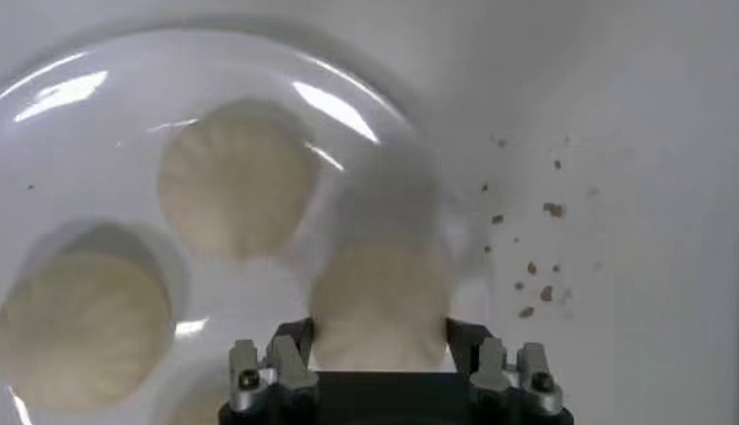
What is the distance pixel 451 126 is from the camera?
1.029ft

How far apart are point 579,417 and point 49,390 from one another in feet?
1.14

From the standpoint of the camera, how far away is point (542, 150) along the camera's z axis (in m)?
0.33

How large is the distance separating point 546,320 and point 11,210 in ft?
1.15

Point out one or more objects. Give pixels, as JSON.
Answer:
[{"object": "held bun", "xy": [378, 306]}]

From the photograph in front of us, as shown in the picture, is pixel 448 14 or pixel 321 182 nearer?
pixel 321 182

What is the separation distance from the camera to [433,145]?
0.31 meters

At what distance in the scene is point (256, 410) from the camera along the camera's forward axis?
138mm

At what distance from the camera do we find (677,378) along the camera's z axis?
1.121 feet

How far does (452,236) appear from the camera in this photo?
12.12 inches

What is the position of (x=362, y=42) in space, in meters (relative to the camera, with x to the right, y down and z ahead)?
(-0.005, -0.115, 0.303)

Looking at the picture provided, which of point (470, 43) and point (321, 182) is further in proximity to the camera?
point (470, 43)

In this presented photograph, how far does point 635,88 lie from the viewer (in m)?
0.34

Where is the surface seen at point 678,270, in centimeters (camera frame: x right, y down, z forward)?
(24.1, 4.5, 34.7)

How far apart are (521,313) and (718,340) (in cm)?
16.8

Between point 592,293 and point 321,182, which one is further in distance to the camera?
point 592,293

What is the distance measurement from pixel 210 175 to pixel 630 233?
1.006 ft

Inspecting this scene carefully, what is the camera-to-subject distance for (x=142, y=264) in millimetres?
265
